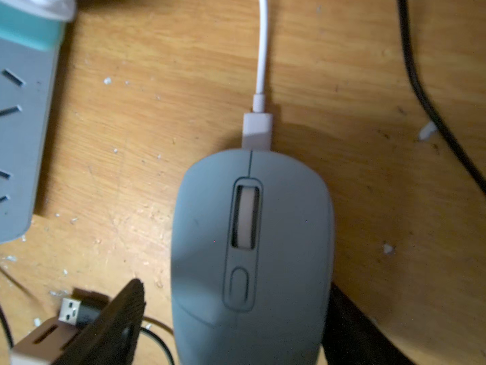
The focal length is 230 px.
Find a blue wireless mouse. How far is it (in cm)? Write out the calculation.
Position in the image: (262, 264)
Edge pixels: (171, 256), (332, 256)
Apparent span = 332 − 171 = 161 px
Actual span ≈ 5.0 cm
Distance from the camera = focal length × actual span ÷ apparent span = 230 × 5.0 ÷ 161 = 7.1 cm
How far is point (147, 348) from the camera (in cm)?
12.5
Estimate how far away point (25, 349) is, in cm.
11.5
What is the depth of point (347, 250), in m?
0.094
